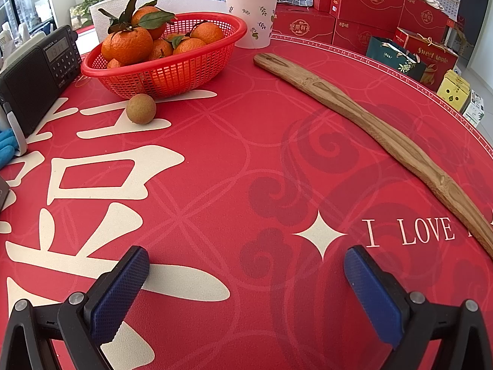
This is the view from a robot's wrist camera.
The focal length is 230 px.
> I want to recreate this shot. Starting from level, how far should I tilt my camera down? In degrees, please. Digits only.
55
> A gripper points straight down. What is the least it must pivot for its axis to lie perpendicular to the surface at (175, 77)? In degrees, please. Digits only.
72
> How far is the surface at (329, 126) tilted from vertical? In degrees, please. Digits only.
90
